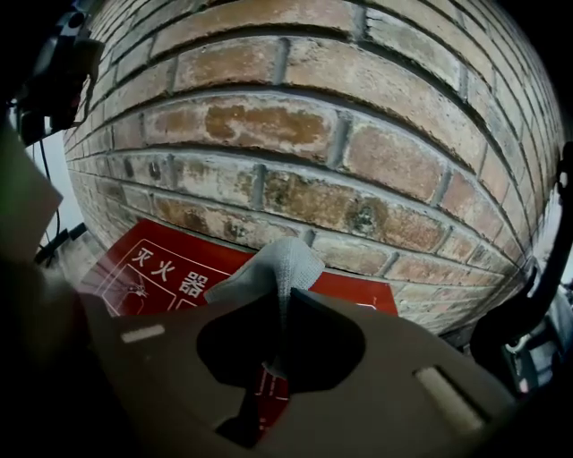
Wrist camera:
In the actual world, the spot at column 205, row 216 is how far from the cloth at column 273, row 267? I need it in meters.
0.119 m
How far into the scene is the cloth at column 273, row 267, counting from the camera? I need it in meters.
0.102 m
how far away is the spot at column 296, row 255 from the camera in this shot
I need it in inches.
4.3 in
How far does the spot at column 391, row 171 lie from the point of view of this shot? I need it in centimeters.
10.0 cm
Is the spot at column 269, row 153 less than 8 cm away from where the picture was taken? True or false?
false
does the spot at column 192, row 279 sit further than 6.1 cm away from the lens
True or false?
true
